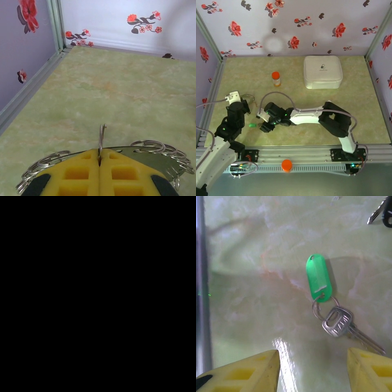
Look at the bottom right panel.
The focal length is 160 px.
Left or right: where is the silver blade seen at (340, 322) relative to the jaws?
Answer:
My answer: right.
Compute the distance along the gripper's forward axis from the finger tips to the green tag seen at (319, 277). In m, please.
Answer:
0.069 m in the pointing direction.
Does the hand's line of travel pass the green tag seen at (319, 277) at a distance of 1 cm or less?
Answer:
no
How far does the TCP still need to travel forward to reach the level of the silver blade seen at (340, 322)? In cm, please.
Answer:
About 4.4 cm.
